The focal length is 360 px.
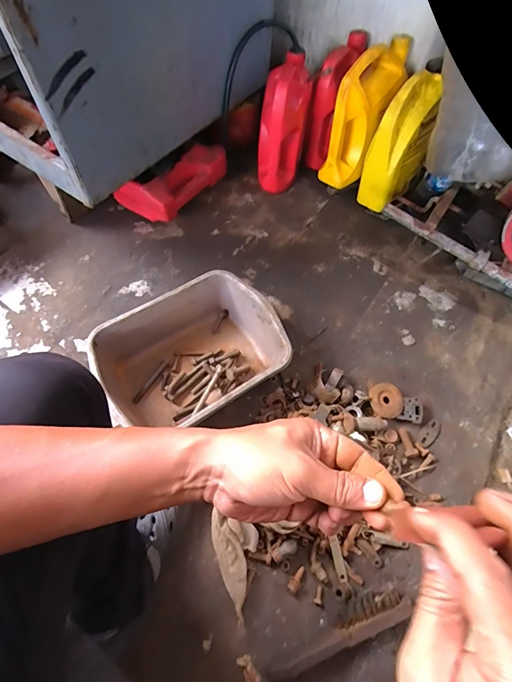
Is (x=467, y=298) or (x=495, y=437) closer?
(x=495, y=437)

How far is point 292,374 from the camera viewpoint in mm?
765

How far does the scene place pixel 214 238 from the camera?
937 millimetres

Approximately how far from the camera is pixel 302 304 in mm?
847

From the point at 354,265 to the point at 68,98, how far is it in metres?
0.665

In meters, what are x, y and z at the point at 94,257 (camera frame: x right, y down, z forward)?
(-0.391, -0.202, 0.879)

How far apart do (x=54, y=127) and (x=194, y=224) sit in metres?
0.415

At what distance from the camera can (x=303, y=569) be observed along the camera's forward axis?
0.598 metres

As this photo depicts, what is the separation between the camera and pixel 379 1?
757mm

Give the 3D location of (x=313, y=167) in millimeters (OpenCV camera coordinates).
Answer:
(159, -477, 998)

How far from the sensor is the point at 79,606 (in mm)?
421

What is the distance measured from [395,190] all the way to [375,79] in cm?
24.6

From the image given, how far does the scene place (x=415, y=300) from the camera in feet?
2.827

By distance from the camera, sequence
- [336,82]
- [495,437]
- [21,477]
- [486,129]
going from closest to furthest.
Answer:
[21,477]
[486,129]
[495,437]
[336,82]

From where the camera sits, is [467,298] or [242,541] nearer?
[242,541]

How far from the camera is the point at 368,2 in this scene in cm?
77.2

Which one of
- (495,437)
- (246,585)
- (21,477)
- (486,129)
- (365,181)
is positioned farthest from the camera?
(365,181)

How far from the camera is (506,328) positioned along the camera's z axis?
32.10 inches

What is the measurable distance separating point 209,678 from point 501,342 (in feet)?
2.712

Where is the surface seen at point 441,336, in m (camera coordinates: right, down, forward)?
(0.418, -0.010, 0.819)

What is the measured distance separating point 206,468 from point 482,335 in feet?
2.591

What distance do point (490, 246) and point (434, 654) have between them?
32.25 inches
